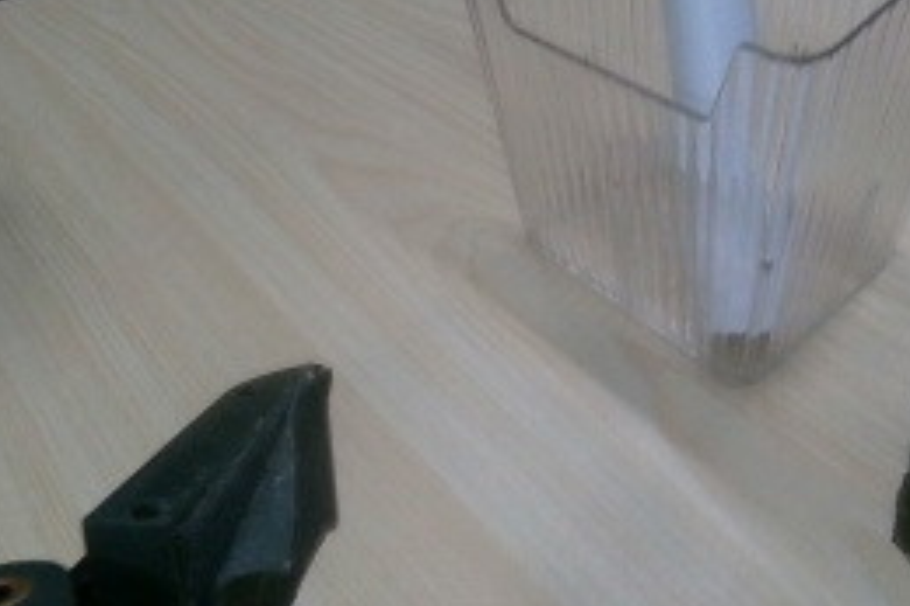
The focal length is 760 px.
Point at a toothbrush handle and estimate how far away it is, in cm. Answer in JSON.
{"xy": [708, 40], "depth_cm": 19.6}
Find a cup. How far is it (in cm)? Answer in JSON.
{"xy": [736, 145], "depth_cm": 15.6}
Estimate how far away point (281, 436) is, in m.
0.083
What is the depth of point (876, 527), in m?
0.190
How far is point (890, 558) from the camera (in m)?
0.185
